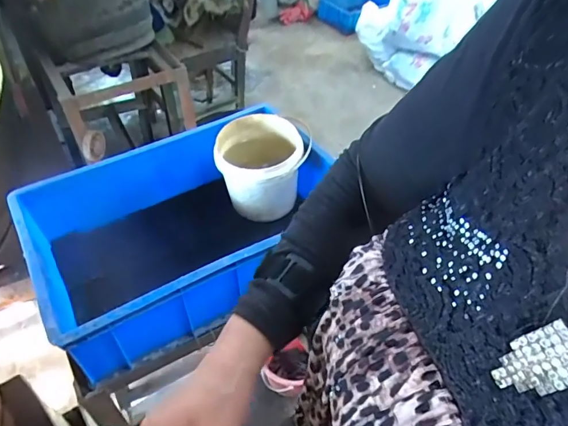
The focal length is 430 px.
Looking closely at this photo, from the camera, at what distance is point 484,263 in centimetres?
20.4

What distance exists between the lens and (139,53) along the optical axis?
141.6 cm

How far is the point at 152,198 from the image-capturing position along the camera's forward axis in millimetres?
864

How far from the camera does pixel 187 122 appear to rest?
193.3 cm

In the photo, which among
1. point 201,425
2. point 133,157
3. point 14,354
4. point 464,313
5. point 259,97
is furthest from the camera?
point 259,97

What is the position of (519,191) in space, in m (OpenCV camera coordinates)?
(0.109, -0.010, 0.203)

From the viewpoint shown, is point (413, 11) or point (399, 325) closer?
point (399, 325)

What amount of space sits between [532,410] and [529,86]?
0.478ft

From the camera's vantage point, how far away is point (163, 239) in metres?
0.86

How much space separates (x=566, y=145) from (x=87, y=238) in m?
0.78

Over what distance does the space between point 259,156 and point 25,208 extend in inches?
17.47

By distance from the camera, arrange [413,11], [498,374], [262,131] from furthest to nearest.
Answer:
1. [413,11]
2. [262,131]
3. [498,374]

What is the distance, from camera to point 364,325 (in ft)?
0.76

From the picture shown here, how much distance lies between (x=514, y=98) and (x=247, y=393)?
0.811ft

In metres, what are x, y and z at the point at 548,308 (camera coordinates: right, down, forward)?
(0.107, 0.039, 0.177)

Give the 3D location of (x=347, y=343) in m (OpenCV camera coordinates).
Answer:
(0.035, 0.072, 0.237)

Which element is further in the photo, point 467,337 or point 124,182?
point 124,182

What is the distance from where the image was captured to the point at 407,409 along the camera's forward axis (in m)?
0.20

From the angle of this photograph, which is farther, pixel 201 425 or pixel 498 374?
pixel 201 425

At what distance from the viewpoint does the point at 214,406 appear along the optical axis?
0.953 feet

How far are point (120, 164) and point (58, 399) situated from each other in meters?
0.81

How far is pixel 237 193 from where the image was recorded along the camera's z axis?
81.5cm
